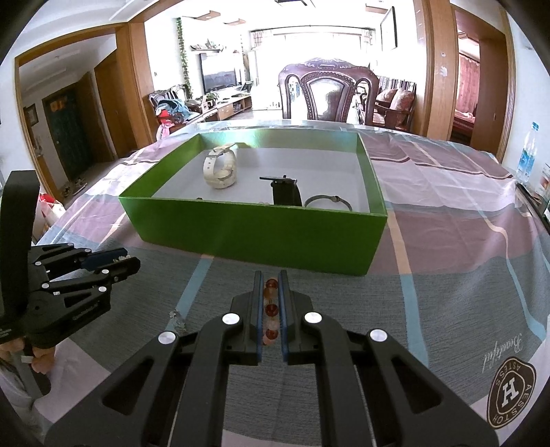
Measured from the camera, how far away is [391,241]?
214 mm

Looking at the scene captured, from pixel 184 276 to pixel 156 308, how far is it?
4.6cm

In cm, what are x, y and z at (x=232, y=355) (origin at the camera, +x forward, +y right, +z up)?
(6.2, -1.4, -4.5)

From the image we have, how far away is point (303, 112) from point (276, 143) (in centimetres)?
68.0

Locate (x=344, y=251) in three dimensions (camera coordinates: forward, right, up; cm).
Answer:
(16.8, 6.0, -2.3)

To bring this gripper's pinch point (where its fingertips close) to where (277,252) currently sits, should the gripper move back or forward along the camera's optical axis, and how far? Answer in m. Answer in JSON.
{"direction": "forward", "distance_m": 0.060}

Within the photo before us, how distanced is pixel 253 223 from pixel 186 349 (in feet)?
0.39

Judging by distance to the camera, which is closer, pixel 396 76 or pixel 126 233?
pixel 126 233

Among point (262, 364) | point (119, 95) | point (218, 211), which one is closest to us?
point (262, 364)

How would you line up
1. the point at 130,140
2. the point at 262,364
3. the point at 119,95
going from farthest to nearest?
the point at 130,140 > the point at 119,95 > the point at 262,364

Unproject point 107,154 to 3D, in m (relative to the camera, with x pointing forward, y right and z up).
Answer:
(3.015, -3.188, 1.351)

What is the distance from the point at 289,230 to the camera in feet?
0.55

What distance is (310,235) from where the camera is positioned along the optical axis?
16.5 cm

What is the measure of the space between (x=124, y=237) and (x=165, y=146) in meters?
0.39

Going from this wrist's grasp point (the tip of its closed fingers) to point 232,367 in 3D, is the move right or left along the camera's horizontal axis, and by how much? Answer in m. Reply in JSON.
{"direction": "left", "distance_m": 0.031}

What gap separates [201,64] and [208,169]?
420.7 centimetres

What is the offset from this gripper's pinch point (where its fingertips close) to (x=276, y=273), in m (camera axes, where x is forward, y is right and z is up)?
(0.070, 0.003, -0.011)

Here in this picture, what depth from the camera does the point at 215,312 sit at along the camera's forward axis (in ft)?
0.56

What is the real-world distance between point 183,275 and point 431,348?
249 mm

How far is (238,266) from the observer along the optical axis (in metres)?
0.21

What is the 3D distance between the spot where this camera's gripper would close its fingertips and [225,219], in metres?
0.07

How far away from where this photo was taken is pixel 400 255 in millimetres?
198

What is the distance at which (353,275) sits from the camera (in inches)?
7.39

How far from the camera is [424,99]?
53.95 inches

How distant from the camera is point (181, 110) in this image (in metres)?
2.47

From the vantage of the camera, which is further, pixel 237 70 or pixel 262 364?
pixel 237 70
